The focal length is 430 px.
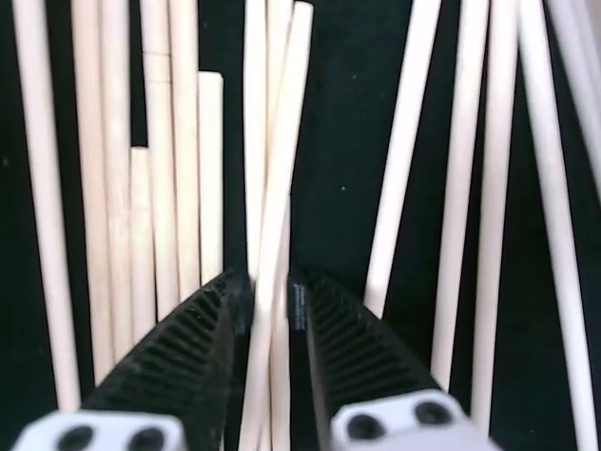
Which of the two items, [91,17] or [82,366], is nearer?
[91,17]

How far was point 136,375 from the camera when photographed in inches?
3.41

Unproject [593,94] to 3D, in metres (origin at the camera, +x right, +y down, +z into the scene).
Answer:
(0.071, -0.032, 0.106)

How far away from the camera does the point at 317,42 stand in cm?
10.2

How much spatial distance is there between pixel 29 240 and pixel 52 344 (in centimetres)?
3.1

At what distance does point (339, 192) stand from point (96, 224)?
0.07 m

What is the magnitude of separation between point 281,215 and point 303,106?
0.093 feet

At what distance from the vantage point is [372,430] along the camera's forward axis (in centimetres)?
7.6

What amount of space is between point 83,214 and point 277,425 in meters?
0.09

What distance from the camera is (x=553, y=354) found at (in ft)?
0.43

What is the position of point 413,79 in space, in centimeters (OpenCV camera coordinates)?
(2.7, -3.5, 10.3)

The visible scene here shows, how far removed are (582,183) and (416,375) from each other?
0.229 ft

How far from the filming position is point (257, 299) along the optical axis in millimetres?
122

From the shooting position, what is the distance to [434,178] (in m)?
0.11

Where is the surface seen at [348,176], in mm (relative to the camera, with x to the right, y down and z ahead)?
(13, -13, 113)

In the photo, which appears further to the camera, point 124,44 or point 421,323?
point 421,323

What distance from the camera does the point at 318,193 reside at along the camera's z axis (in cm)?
11.4

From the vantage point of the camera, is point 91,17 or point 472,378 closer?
point 91,17

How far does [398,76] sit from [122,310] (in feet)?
0.32

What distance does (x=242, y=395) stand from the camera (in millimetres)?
136

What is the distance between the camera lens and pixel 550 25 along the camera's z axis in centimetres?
10.2
